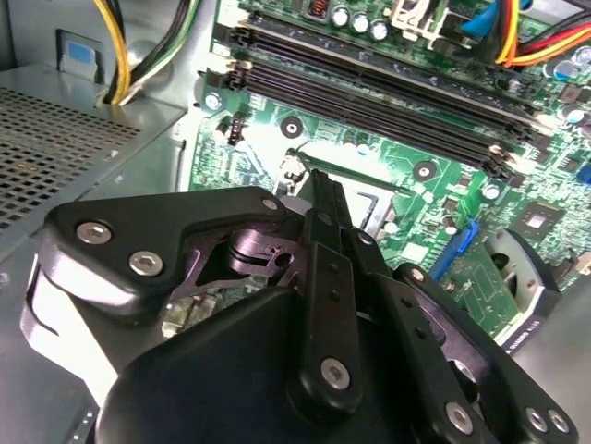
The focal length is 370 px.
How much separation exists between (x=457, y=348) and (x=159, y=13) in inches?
7.72

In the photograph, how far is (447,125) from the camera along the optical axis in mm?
181

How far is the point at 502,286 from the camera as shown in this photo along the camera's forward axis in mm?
165

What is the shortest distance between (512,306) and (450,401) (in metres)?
0.11

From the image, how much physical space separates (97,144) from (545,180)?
0.22 meters

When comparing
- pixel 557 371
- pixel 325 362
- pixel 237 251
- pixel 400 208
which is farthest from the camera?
pixel 557 371

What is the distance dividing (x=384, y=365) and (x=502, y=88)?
14.9 centimetres

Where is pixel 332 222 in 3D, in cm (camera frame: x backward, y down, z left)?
(-12.4, 0.1, -1.3)

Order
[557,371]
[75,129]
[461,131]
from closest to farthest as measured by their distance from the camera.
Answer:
[75,129], [461,131], [557,371]

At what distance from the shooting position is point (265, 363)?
6.8cm

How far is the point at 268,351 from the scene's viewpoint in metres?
0.07

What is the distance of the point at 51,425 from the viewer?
0.495 ft

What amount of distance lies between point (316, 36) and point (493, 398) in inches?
5.85

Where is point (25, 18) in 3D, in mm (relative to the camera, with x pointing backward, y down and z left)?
(-188, -105, 140)

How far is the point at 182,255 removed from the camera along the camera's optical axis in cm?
7.9

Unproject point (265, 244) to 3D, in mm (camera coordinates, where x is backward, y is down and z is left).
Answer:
(-116, 8, 9)

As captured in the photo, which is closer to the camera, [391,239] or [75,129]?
[75,129]

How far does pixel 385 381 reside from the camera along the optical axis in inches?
3.07

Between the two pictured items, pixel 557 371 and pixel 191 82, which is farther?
pixel 557 371

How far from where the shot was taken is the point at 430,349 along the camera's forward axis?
8.1 cm

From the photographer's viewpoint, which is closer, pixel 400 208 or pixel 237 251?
pixel 237 251

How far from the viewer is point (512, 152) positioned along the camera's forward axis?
0.18m
